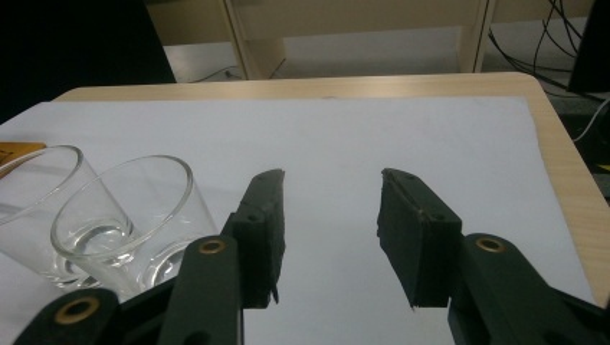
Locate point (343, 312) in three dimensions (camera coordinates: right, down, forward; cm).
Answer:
(2.3, 8.3, 18.6)

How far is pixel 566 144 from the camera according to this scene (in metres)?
0.287

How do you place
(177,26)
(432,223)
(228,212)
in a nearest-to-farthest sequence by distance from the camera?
(432,223), (228,212), (177,26)

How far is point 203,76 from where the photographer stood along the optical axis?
2.274 metres

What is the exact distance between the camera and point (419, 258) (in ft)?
0.240

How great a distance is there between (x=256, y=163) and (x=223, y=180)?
3.6 cm

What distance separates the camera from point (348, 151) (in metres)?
0.299

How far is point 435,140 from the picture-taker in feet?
0.956

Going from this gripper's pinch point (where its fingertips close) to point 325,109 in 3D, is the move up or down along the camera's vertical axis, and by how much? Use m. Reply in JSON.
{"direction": "up", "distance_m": 0.080}

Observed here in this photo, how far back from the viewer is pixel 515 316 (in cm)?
4.9

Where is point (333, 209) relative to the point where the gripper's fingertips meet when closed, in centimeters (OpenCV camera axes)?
(1.3, 2.2, 13.6)

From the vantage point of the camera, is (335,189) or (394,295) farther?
(335,189)

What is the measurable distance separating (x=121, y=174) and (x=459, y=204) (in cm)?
23.0

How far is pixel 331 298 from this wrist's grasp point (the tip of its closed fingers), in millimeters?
108

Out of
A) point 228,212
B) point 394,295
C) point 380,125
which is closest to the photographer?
point 394,295

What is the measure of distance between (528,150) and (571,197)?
48 mm

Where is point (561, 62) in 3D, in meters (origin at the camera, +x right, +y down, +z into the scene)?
(1.328, -0.573, 1.606)

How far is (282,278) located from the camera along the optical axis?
20.9cm

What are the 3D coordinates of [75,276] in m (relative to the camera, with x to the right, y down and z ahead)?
(-0.159, 0.072, 0.215)

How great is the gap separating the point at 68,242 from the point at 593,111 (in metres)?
1.742

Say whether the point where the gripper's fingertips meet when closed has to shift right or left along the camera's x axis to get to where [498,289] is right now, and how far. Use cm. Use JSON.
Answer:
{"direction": "right", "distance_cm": 2.5}

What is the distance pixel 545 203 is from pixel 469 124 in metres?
0.106

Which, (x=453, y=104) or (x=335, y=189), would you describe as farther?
(x=453, y=104)

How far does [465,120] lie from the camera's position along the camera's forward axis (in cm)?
30.7

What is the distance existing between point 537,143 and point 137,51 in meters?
1.588

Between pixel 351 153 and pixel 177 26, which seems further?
pixel 177 26

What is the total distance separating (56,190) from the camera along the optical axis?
18.1cm
